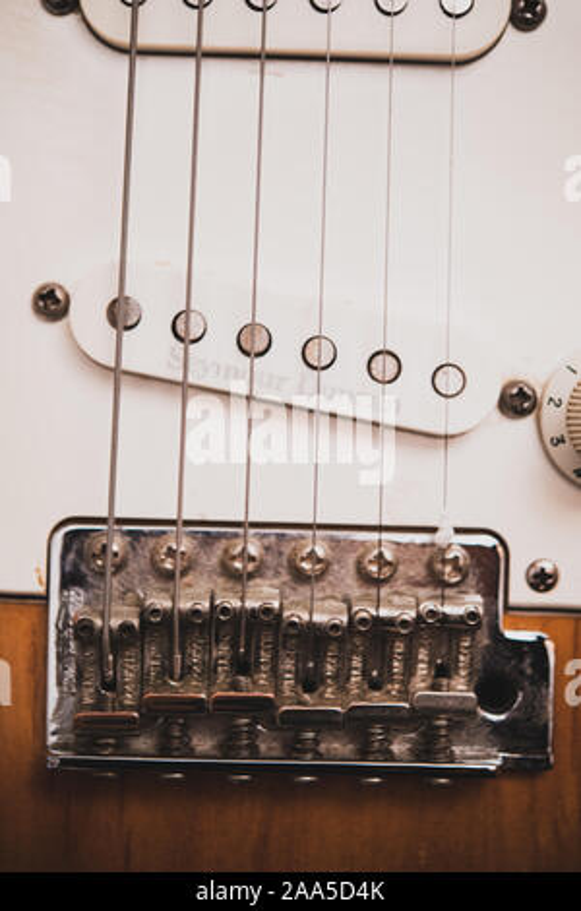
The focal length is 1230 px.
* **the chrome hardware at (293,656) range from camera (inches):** 7.8
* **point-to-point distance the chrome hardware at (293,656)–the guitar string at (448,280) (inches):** 2.6
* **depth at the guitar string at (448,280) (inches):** 7.9
